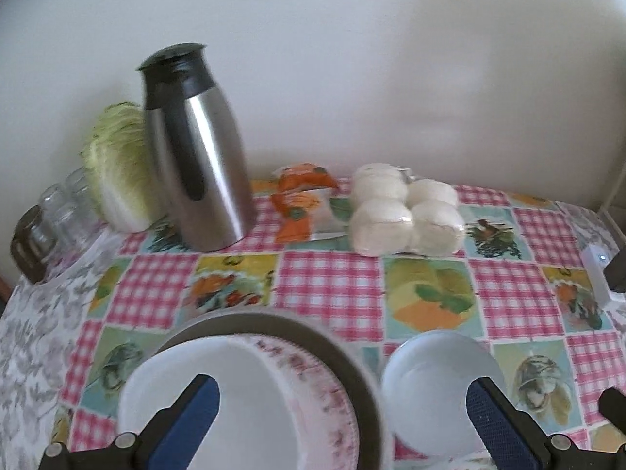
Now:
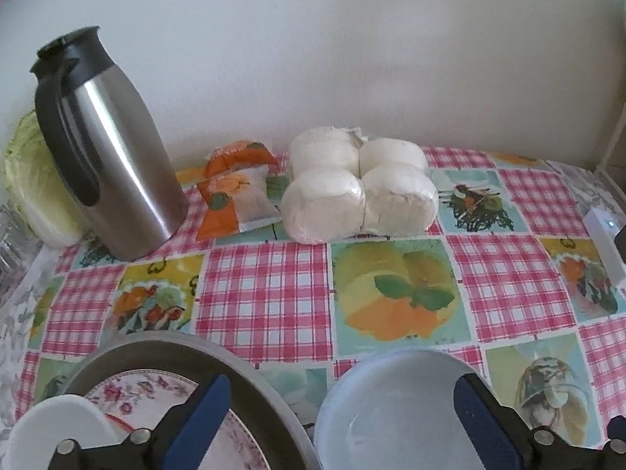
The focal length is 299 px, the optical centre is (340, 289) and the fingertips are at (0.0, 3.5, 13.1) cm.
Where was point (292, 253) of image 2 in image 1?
[353, 261]
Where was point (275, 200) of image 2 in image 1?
[342, 219]
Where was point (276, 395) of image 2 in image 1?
[354, 355]
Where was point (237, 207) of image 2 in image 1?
[310, 220]
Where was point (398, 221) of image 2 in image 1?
[435, 245]
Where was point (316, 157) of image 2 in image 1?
[378, 189]
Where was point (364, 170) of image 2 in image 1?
[412, 203]
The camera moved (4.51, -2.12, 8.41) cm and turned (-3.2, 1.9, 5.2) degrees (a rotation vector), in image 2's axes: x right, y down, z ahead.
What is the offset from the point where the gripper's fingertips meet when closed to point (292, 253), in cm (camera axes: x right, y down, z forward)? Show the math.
In image 1: (353, 261)
Lens distortion: small
Without the rotation = (353, 261) rotated by (3.2, -1.9, -5.2) degrees = (340, 243)
Parallax in x = 340 - 292 = 48 px
Pixels from centre = 340 - 340 = 0 px
Depth = (focal length * move right - pixels from centre * move ahead) / parallax = (299 * 4.51 - 0 * 8.41) / 48 = (1348.49 - 0) / 48 = 1348.49 / 48 = 28.1 cm
Right of the camera = (x - centre x) * depth / focal length = (292 - 340) * 28.1 / 299 = -4.5 cm
Down from the camera = (y - centre y) * depth / focal length = (253 - 289) * 28.1 / 299 = -3.4 cm
From the fingertips = (right, down, depth) - fingertips = (-4.5, -3.4, 28.1) - (0.0, 3.5, 13.1) = (-4.5, -6.9, 15.0) cm
Would the fingertips close on that exact spot? no
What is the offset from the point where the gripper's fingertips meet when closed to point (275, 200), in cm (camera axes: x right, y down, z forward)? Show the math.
In image 1: (342, 219)
Lens distortion: small
Without the rotation = (342, 219) rotated by (3.2, -1.9, -5.2) degrees = (325, 202)
Parallax in x = 325 - 275 = 50 px
Pixels from centre = 325 - 340 = -15 px
Depth = (focal length * move right - pixels from centre * move ahead) / parallax = (299 * 4.51 - (-15) * 8.41) / 50 = (1348.49 - (-126.15)) / 50 = 1474.64 / 50 = 29.5 cm
Right of the camera ~ -6.7 cm
Down from the camera ~ -9.2 cm
From the fingertips = (right, down, depth) - fingertips = (-6.7, -9.2, 29.5) - (0.0, 3.5, 13.1) = (-6.7, -12.7, 16.4) cm
Would the fingertips close on that exact spot? no
